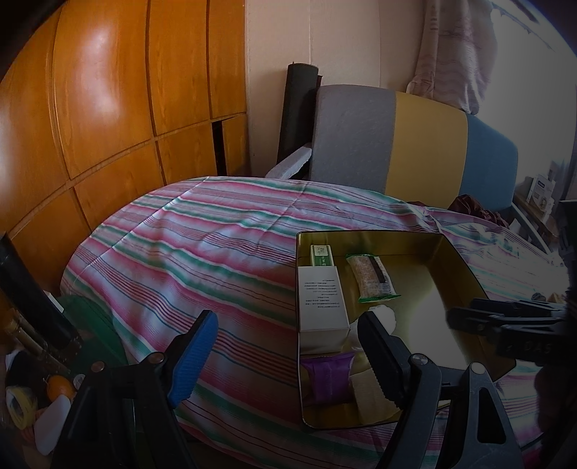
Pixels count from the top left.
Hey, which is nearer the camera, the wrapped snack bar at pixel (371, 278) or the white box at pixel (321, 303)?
the white box
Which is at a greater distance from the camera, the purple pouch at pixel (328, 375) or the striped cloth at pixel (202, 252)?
the striped cloth
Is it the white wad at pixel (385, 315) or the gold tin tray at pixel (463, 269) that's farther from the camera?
the gold tin tray
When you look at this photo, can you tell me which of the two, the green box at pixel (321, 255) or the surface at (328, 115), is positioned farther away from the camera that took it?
the surface at (328, 115)
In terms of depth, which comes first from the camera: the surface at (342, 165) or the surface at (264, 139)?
the surface at (342, 165)
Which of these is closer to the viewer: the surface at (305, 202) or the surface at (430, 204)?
the surface at (305, 202)
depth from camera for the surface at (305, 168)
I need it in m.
1.063 m
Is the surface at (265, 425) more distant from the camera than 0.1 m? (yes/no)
yes
